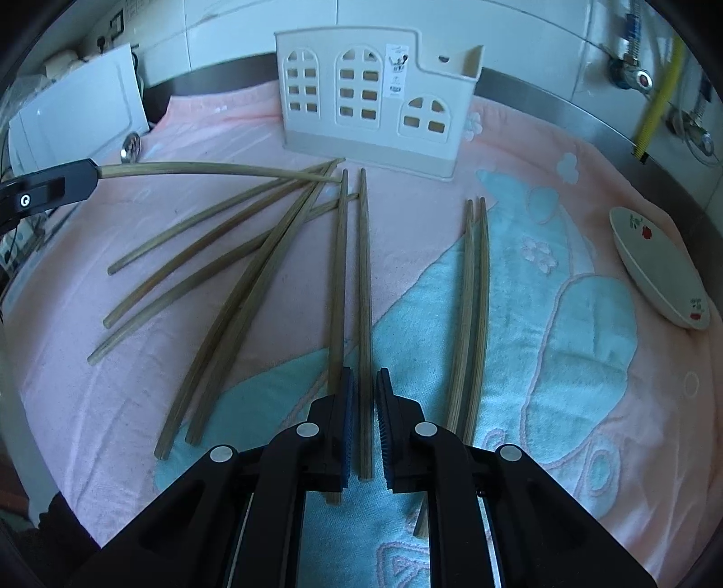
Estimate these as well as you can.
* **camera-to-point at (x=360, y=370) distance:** 0.129 meters
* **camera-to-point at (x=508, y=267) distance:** 0.176 meters
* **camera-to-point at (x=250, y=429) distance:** 0.112 meters
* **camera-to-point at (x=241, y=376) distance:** 0.126 meters
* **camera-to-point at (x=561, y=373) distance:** 0.128 meters
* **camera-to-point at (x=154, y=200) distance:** 0.217 meters
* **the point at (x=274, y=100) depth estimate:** 0.308 meters
